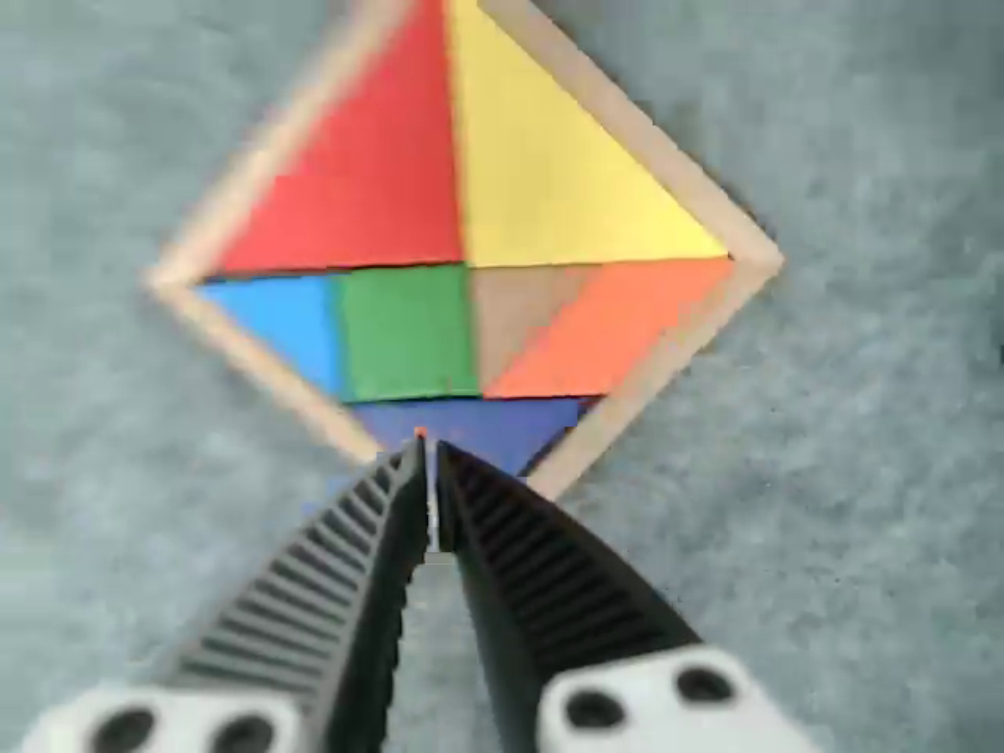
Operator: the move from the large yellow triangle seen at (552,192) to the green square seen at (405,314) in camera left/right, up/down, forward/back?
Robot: Left by 0.037 m / down by 0.030 m / forward by 0.005 m.
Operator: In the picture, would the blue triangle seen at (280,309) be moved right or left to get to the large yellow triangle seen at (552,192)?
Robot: Right.
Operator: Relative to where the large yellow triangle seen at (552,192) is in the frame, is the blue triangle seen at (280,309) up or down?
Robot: Down.
